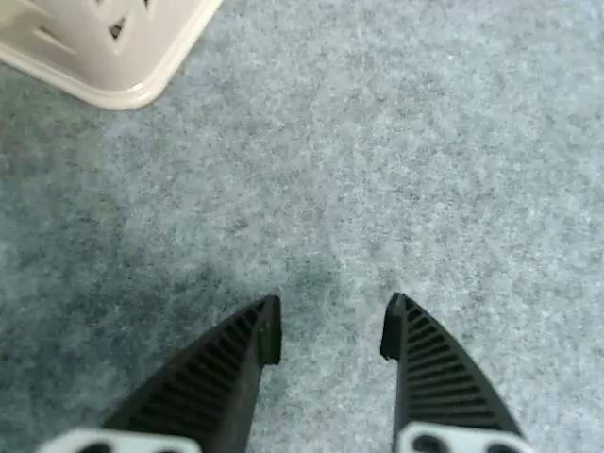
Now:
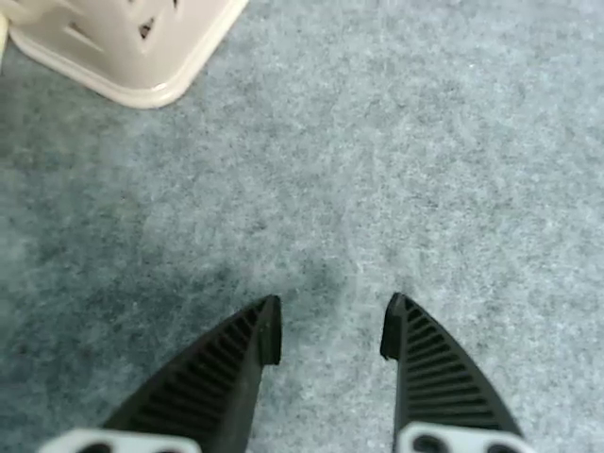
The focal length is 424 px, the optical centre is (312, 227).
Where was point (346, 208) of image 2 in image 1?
[328, 203]
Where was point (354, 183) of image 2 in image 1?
[335, 178]
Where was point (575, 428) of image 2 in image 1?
[562, 415]
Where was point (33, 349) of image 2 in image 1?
[15, 356]
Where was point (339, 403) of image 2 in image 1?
[325, 399]
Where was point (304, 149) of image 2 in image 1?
[284, 146]
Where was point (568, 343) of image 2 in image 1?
[553, 330]
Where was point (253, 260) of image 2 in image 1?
[235, 259]
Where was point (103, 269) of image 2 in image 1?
[83, 273]
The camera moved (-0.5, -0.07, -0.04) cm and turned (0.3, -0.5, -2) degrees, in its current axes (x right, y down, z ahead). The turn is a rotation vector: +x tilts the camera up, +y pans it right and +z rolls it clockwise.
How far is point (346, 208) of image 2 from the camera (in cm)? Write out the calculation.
Same point in image 1: (328, 203)
Lens distortion: small
Corrected for the turn = (328, 203) rotated by (-0.3, 0.5, 2) degrees = (332, 206)
Shift in x = 332 - 346 = -14 px
Pixels from centre = 332 - 312 = 20 px
Depth = (focal length · move right - pixels from centre · move ahead) / shift = (424 · (-0.5) - 20 · (-0.04)) / (-14) = (-212 - (-0.8)) / (-14) = -211.2 / (-14) = 15.1 cm
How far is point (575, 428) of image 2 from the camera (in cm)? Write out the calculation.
Same point in image 1: (562, 415)
Lens distortion: small
Corrected for the turn = (562, 415) rotated by (-0.3, 0.5, 2) degrees = (561, 427)
Shift in x = 561 - 575 = -14 px
Pixels from centre = 561 - 312 = 249 px
Depth = (focal length · move right - pixels from centre · move ahead) / shift = (424 · (-0.5) - 249 · (-0.04)) / (-14) = (-212 - (-9.96)) / (-14) = -202.04 / (-14) = 14.4 cm
